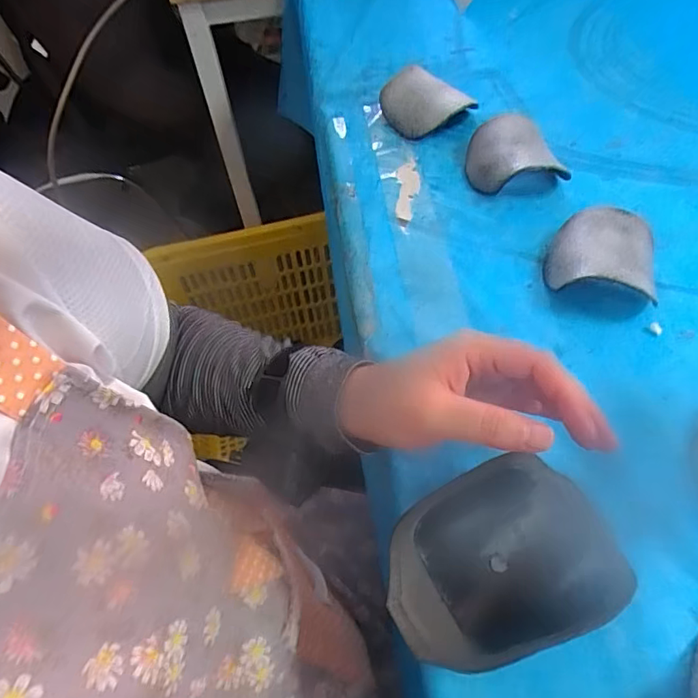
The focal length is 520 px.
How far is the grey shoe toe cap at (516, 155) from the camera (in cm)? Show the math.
Opposite edges: (464, 173), (570, 173)
Actual size ≈ 10.4 cm
Size in the image = 570 − 464 = 106 px
Depth = focal length × actual size / size in the image = 520 × 10.4 / 106 = 51.0 cm
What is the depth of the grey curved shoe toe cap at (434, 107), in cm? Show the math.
Opposite edges: (390, 126), (457, 88)
Actual size ≈ 8.3 cm
Size in the image = √((457 − 390)² + (126 − 88)²) = 77 px
Depth = focal length × actual size / size in the image = 520 × 8.3 / 77 = 56.1 cm
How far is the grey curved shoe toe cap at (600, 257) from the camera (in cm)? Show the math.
Opposite edges: (543, 256), (653, 256)
Actual size ≈ 9.1 cm
Size in the image = 653 − 543 = 110 px
Depth = focal length × actual size / size in the image = 520 × 9.1 / 110 = 43.0 cm
